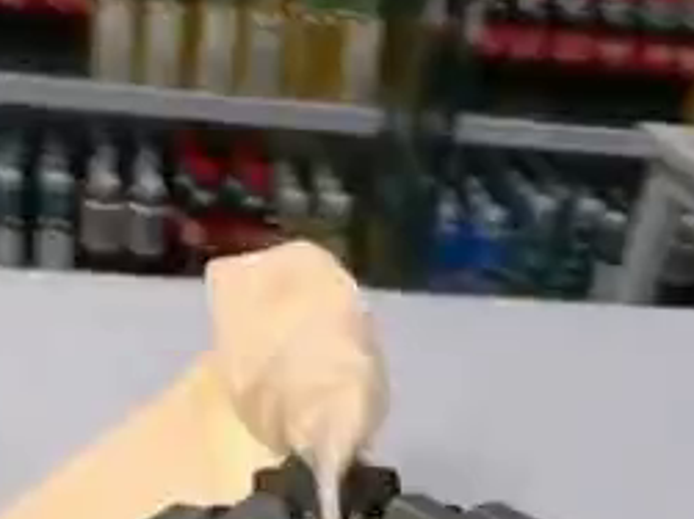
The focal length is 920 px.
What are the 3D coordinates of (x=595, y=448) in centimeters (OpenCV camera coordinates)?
(13.5, 10.4, 51.4)

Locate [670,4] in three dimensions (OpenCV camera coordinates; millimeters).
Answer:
(499, -398, 1460)

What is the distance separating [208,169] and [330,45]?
0.261 m

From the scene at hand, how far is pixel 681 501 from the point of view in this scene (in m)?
0.485

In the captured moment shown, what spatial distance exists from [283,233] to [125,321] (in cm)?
89.4

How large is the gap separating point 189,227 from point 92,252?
153mm

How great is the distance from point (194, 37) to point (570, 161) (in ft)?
2.340

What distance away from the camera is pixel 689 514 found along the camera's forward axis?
1.556 ft

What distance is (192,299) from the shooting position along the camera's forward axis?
1.912ft

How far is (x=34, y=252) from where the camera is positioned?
1360 mm

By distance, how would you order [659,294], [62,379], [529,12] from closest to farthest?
[62,379]
[529,12]
[659,294]

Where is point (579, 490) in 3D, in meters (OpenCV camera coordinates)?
(0.117, 0.117, 0.476)

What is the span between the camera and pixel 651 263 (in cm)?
134.3

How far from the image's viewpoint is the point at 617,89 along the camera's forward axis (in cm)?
149.4

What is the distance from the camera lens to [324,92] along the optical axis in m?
1.376

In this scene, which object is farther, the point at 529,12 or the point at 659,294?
the point at 659,294

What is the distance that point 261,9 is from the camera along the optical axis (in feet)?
4.306

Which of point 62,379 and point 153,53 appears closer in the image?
point 62,379

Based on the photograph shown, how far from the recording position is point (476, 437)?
502mm

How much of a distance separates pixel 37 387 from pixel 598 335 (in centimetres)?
37.9

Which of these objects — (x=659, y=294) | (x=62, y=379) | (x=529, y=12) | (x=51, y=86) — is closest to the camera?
(x=62, y=379)

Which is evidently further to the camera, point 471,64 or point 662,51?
point 662,51

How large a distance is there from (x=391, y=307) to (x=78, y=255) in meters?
0.883
